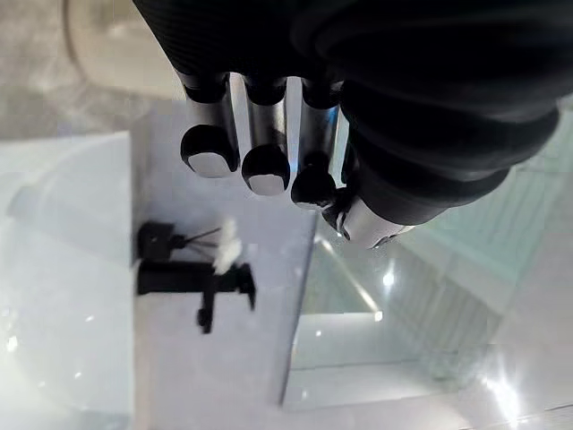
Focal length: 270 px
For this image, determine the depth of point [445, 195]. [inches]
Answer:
2.4in or so.
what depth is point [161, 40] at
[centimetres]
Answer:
Looks like 7.3cm.
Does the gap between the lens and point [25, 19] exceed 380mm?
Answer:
no
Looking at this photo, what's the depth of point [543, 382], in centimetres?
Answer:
Approximately 89.5cm.
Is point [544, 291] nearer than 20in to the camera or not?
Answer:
no
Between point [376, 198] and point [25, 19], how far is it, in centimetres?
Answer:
Around 25.5cm, point to point.
